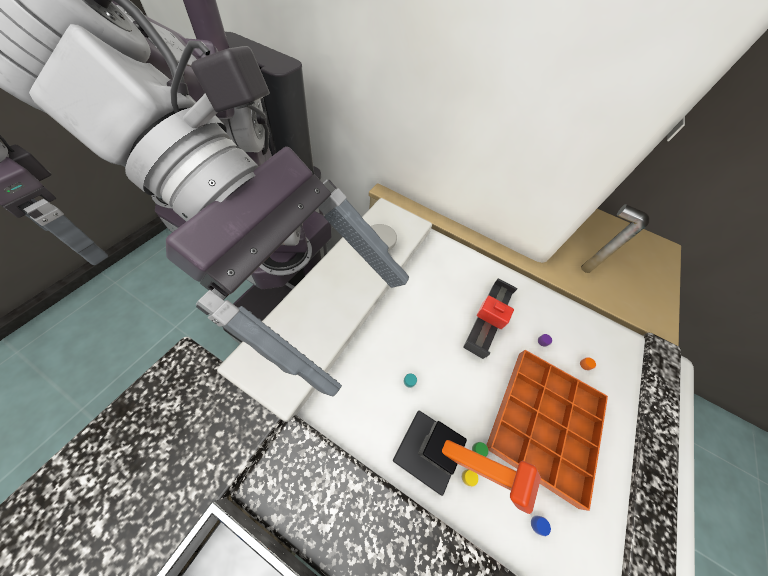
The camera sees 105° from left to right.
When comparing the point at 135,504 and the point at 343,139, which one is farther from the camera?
the point at 343,139

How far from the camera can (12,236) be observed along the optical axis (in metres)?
1.26

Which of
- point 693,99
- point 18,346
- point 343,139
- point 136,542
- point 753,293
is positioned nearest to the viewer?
point 136,542

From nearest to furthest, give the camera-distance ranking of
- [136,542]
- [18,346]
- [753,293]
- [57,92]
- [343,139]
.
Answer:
[57,92], [136,542], [343,139], [753,293], [18,346]

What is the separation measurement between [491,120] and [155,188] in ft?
2.10

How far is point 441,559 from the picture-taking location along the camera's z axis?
447mm

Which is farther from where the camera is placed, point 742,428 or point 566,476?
point 742,428

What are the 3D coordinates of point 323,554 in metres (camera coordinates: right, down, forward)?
(-0.090, 0.396, 0.436)

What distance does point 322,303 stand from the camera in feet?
2.09

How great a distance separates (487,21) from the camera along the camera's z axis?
0.51 metres

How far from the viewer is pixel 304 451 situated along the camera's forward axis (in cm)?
50.3

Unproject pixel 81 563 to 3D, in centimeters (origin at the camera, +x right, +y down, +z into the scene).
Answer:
(-41.8, 38.0, 40.6)

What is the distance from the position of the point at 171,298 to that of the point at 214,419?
134.9cm

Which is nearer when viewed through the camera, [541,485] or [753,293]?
[541,485]

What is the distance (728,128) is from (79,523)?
1694mm

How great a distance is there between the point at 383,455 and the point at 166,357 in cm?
44.8

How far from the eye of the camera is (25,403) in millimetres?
1245

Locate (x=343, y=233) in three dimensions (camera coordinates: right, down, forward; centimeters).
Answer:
(-3.8, -5.1, 27.4)

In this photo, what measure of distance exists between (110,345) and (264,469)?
144.2cm

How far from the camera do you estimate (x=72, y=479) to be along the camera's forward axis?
17.79 inches

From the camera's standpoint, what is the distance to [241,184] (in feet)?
0.63

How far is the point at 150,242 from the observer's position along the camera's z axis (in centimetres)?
173.2

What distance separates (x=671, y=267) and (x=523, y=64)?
75.2 centimetres
